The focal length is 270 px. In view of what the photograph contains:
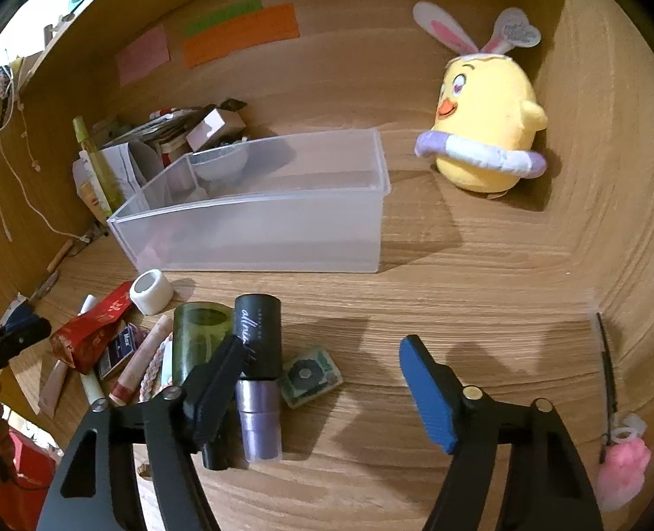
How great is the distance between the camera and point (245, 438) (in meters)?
0.108

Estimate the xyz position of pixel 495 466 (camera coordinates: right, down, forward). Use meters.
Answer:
(0.092, 0.107, 0.090)

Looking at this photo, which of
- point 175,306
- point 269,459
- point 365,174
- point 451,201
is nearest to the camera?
point 269,459

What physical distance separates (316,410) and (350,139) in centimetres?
27.1

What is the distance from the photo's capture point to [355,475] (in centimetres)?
10.4

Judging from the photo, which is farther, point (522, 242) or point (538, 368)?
point (522, 242)

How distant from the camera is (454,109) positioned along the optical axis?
0.228m

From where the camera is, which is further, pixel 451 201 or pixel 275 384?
pixel 451 201

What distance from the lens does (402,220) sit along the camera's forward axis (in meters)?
0.261

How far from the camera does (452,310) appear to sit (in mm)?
174

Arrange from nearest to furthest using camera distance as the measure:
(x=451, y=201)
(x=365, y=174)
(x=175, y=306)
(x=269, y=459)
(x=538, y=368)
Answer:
(x=269, y=459)
(x=538, y=368)
(x=175, y=306)
(x=451, y=201)
(x=365, y=174)

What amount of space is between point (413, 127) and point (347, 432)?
1.327 ft

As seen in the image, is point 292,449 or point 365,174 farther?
point 365,174

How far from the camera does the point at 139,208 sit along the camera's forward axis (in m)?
0.235

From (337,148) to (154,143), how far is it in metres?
0.282

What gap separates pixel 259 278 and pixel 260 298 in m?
0.093

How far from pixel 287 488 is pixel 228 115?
1.483ft

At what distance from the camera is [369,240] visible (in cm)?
18.8

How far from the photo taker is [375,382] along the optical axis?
0.473 ft

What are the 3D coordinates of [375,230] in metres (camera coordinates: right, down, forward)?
(0.033, -0.024, 0.181)

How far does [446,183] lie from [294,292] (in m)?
0.248

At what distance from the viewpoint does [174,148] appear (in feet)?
1.111

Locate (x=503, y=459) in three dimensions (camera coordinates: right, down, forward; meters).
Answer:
(0.098, 0.104, 0.092)
